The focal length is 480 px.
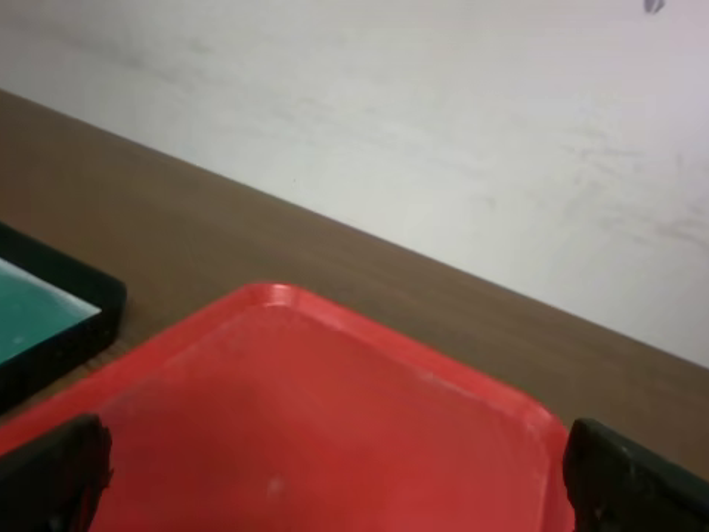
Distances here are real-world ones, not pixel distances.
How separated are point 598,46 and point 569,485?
53.4 centimetres

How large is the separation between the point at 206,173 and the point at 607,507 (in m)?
0.723

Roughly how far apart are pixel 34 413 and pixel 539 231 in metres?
0.534

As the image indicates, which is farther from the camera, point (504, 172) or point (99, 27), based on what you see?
point (99, 27)

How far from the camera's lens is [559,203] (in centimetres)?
56.9

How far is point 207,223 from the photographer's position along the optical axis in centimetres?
57.9

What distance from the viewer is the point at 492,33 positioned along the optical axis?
0.537 m

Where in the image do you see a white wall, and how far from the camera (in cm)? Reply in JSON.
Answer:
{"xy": [457, 148], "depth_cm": 59.3}

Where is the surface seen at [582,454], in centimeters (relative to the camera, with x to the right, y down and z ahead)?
(4.2, 3.5, 9.0)

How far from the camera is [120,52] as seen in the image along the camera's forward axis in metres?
0.740

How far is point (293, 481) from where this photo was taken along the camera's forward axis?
0.292m

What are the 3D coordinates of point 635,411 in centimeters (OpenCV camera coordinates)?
(26.1, 13.5, 45.4)

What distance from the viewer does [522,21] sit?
52.3cm

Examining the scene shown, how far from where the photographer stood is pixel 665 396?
48.7 cm

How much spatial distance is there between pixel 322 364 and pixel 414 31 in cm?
40.8

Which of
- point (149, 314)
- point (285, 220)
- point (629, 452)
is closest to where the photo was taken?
point (629, 452)

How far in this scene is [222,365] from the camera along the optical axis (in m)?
0.364

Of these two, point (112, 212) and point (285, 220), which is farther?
point (285, 220)
